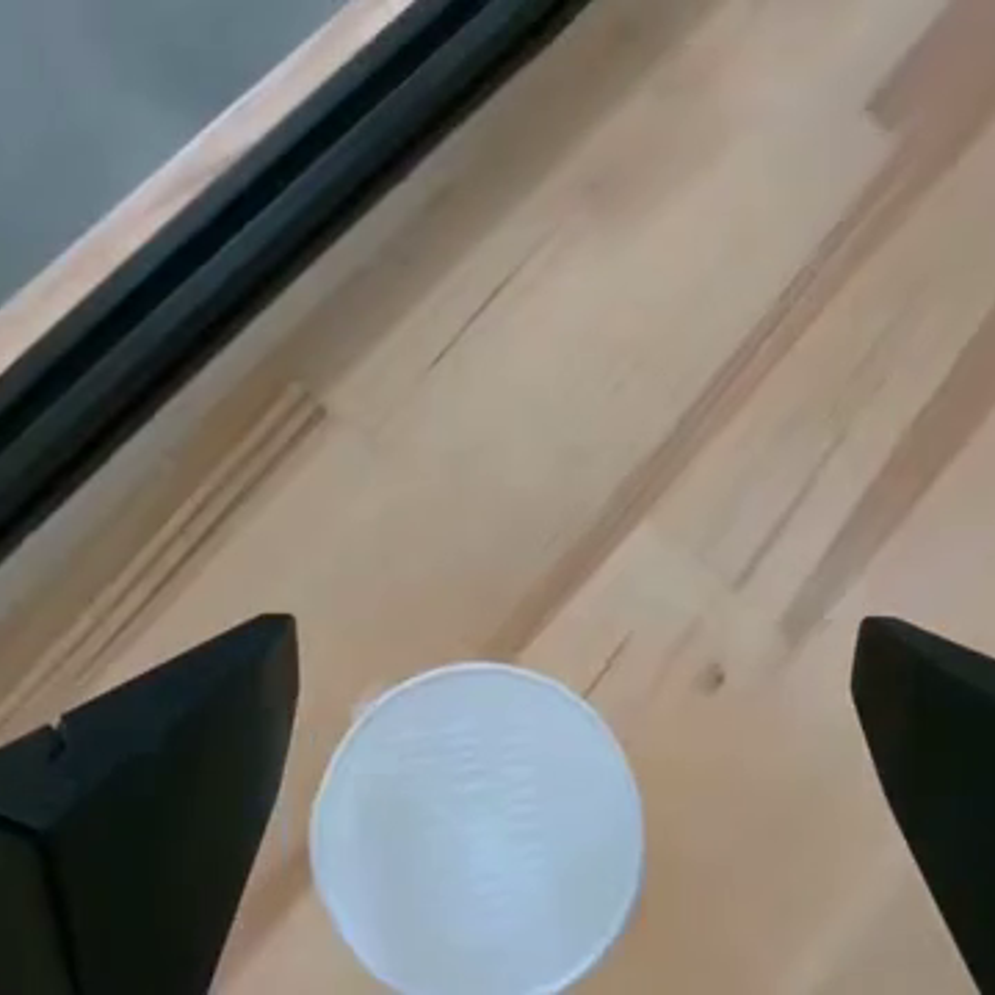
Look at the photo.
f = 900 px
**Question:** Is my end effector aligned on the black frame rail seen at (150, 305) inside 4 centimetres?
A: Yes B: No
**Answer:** B

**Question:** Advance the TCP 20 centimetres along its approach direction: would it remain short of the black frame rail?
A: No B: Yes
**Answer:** A

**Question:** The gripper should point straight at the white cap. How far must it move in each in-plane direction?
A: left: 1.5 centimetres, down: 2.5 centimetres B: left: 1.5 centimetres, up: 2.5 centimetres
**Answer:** A

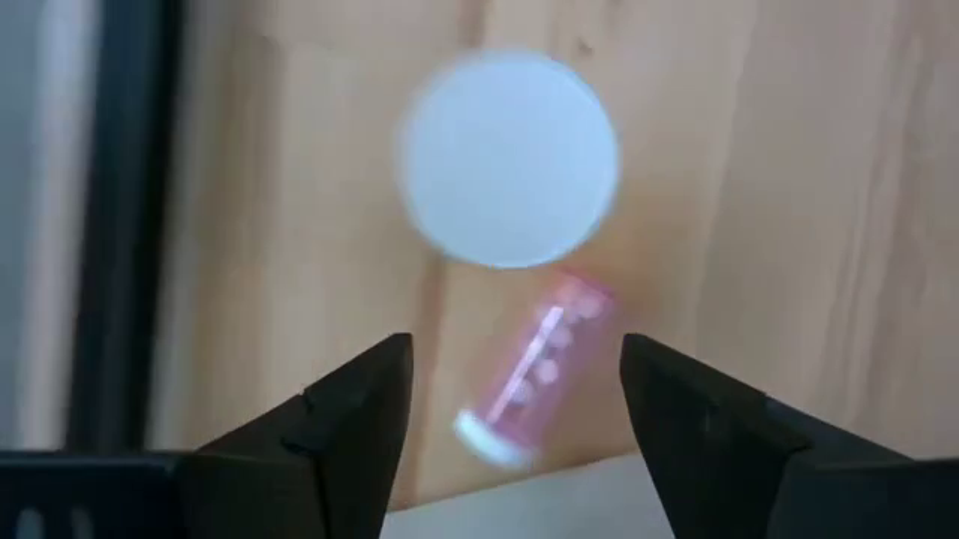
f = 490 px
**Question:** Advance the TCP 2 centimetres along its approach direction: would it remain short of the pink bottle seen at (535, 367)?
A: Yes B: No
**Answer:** A

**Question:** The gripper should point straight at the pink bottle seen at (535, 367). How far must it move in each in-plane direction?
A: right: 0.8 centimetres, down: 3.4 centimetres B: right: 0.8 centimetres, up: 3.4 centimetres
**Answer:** A

